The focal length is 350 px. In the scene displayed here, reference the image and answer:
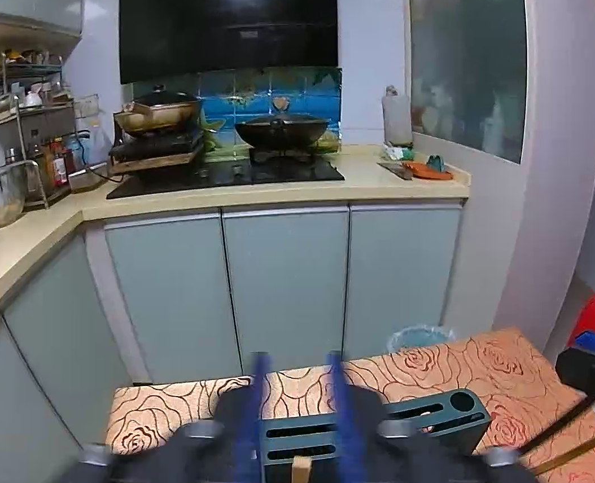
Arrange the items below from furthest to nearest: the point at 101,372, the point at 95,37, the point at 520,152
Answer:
1. the point at 95,37
2. the point at 101,372
3. the point at 520,152

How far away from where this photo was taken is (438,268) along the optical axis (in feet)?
3.62

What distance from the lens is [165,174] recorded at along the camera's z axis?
115.1 cm

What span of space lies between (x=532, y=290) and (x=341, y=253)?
59.7cm

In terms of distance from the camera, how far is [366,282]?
1.09 metres

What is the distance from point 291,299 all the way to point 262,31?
3.229ft

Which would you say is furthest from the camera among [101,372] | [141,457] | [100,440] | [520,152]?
[101,372]

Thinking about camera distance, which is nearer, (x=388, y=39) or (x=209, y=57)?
(x=209, y=57)

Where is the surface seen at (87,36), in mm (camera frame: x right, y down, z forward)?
(-895, -925, 1117)

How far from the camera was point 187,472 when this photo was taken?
2.29 inches

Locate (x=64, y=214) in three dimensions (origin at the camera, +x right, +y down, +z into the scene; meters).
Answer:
(-0.683, -0.099, 0.860)

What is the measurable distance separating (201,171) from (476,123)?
0.92 meters

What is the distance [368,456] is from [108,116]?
1.57 m

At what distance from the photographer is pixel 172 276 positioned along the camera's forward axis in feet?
3.31

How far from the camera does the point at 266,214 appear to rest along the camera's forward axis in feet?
3.17

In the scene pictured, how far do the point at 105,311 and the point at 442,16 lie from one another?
1.56 metres

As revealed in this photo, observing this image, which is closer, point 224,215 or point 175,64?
point 224,215

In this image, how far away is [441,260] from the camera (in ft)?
3.59

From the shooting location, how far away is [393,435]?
7.0cm

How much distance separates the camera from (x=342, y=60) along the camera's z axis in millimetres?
1317

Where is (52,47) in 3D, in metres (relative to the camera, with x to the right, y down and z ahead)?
(-0.989, -0.834, 0.996)

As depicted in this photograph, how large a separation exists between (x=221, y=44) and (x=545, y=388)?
4.519 feet
